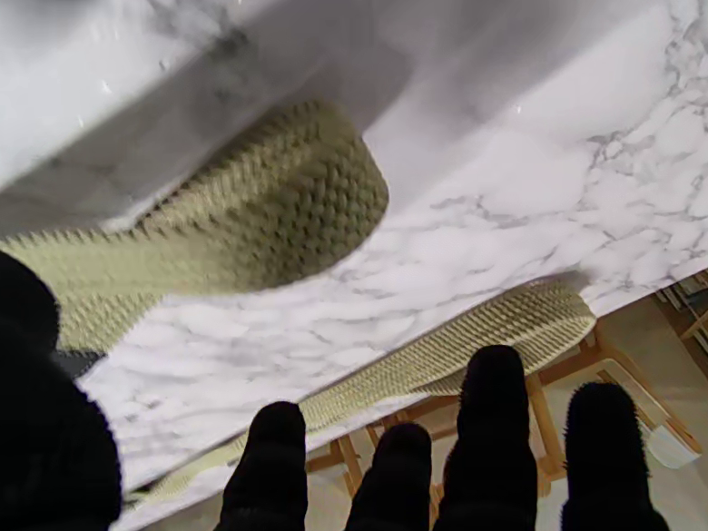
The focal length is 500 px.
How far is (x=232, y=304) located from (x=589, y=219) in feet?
0.648

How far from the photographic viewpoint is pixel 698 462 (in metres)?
0.541

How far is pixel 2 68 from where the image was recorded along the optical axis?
12.2 centimetres

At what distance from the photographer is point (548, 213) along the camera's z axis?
0.255m

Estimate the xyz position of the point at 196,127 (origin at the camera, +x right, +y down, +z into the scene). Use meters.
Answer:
(-0.046, -0.040, 0.152)

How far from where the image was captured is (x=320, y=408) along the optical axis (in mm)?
400

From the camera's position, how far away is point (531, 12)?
15.0 centimetres

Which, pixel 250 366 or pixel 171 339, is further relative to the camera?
pixel 250 366

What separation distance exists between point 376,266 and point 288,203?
104 mm

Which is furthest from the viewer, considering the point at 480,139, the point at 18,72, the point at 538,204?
the point at 538,204

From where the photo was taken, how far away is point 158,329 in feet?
0.799

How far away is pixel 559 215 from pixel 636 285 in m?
0.187

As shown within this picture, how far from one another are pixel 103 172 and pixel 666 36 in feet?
0.627

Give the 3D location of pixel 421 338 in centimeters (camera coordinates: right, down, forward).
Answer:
(4.9, 5.2, 35.2)

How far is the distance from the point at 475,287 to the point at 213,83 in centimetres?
21.2

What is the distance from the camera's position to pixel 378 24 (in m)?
0.140

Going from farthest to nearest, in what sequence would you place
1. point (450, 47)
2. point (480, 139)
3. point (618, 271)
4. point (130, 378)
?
point (618, 271)
point (130, 378)
point (480, 139)
point (450, 47)

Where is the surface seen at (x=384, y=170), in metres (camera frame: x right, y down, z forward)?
(0.012, -0.036, 0.192)

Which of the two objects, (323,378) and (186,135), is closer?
(186,135)

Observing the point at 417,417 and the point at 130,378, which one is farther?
the point at 417,417

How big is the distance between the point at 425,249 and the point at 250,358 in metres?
0.132

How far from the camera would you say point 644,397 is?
1.944 feet

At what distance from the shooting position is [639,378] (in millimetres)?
605
